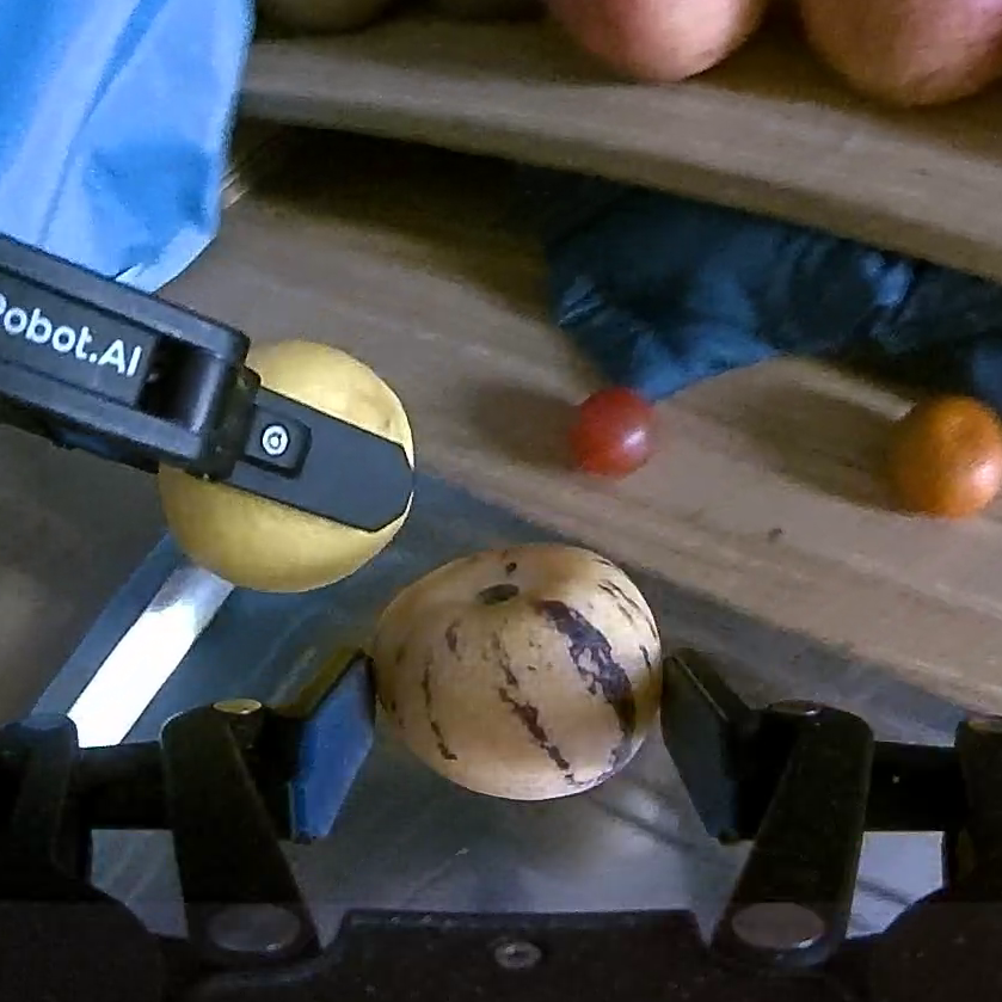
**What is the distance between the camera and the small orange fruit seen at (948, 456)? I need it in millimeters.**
about 209 mm

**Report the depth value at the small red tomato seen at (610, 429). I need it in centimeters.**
about 23.7 cm

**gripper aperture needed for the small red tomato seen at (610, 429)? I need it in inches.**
about 0.9 in

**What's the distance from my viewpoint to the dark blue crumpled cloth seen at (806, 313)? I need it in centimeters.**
about 23.6 cm

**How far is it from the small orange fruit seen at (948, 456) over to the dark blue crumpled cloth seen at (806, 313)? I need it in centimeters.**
about 5.6 cm

